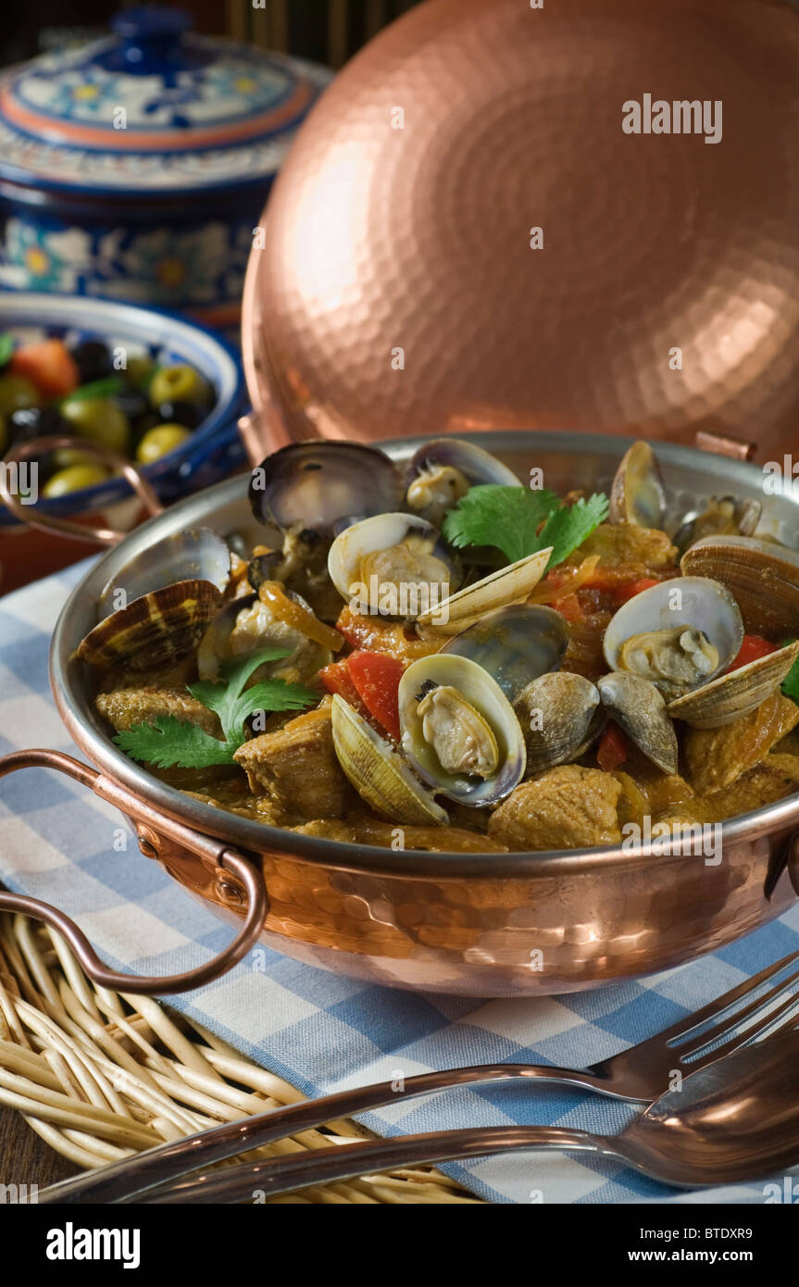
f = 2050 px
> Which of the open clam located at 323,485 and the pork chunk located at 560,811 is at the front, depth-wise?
The pork chunk, I think.
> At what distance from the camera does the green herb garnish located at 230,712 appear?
It's roughly 54.6 cm from the lens.
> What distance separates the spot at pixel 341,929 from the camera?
It's 49.7 cm away.
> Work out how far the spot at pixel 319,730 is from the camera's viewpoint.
51.8 cm from the camera.
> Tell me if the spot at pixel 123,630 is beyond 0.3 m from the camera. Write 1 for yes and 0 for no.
1
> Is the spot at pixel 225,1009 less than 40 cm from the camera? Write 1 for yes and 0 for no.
0
